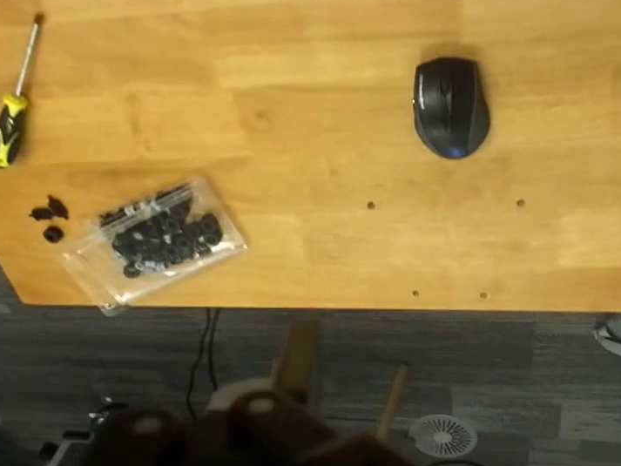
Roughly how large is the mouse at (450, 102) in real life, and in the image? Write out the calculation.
True size ≈ 9.8 cm
Opposite edges: (448, 58), (453, 159)
Apparent size = √((453 - 448)² + (159 - 58)²) = 101 px
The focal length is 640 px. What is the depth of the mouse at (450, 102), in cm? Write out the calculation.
Distance from the camera = focal length × true size / apparent size = 640 × 9.8 / 101 = 62.1 cm
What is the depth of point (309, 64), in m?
0.614
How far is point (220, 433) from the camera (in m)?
0.113
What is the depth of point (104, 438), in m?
0.104
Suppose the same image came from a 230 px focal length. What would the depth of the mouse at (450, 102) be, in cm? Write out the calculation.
Distance from the camera = focal length × true size / apparent size = 230 × 9.8 / 101 = 22.3 cm
